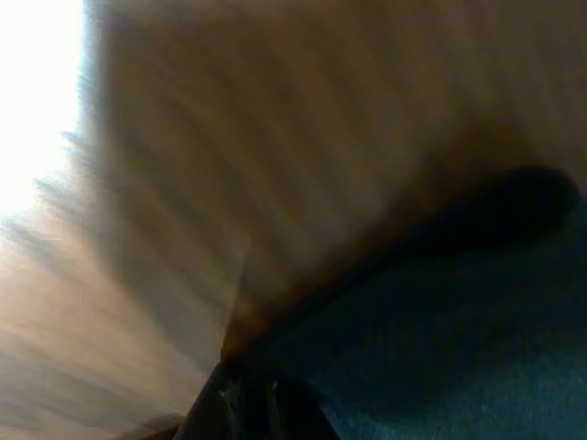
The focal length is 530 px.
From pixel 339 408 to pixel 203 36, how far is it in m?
0.077

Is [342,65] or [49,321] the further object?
[49,321]

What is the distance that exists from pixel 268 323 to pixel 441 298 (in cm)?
3.0

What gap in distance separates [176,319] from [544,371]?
0.071 meters

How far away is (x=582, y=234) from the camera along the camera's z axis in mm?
84

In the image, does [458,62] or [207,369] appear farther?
[207,369]

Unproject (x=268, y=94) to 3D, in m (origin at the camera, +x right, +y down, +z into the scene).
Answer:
(-0.003, -0.015, 0.063)

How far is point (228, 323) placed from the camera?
8.8 centimetres

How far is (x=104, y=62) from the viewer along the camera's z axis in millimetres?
59

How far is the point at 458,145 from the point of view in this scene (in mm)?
72

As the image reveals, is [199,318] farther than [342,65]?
Yes

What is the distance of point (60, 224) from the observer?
7.3 cm

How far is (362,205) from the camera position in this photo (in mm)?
77

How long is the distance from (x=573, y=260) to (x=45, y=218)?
81 mm

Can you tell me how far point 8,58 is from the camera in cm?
5.7

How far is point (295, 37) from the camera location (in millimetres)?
59

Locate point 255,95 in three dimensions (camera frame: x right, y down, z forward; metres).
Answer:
(-0.005, -0.015, 0.063)

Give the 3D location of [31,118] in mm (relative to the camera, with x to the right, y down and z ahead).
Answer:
(-33, -13, 62)

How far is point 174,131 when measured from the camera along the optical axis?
2.53 inches

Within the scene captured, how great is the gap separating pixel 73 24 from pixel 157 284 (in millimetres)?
41
